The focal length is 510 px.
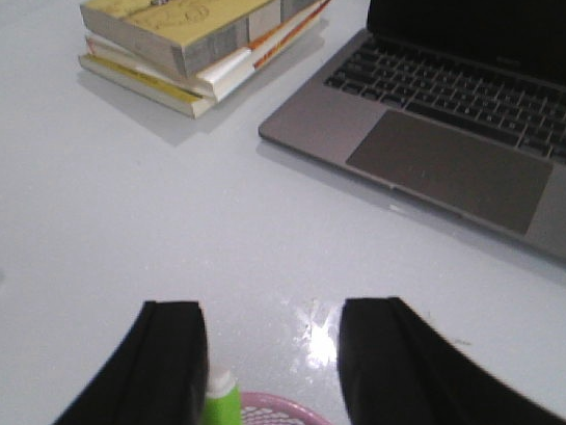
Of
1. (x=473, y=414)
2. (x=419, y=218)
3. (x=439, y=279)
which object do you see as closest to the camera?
(x=473, y=414)

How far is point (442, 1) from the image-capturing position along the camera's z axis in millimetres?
503

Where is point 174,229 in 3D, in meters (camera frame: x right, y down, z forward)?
(-0.079, 0.012, 0.373)

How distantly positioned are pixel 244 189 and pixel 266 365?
14.7 cm

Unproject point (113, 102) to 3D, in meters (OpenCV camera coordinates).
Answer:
(-0.161, -0.105, 0.480)

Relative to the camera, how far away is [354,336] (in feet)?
0.328

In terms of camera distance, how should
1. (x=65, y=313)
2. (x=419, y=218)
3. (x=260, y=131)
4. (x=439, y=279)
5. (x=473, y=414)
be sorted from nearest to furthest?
(x=473, y=414), (x=65, y=313), (x=439, y=279), (x=419, y=218), (x=260, y=131)

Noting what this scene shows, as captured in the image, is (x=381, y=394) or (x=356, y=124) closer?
(x=381, y=394)

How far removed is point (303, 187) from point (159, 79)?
18.1 cm

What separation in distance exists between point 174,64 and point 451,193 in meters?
0.249

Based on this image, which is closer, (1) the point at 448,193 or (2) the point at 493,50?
(1) the point at 448,193

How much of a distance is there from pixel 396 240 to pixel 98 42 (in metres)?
0.340

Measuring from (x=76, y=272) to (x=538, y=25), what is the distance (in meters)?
0.445

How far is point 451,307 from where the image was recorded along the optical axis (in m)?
0.332

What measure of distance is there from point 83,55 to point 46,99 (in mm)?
60

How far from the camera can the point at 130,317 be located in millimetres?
322

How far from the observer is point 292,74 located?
51.5 centimetres

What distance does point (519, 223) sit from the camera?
36.8 centimetres

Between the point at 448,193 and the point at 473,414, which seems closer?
the point at 473,414

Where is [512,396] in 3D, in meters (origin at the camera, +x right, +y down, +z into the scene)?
(0.034, 0.027, 0.079)

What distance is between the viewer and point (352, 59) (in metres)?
0.514

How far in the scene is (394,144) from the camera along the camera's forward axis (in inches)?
16.74

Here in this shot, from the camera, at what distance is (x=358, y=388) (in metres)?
0.089
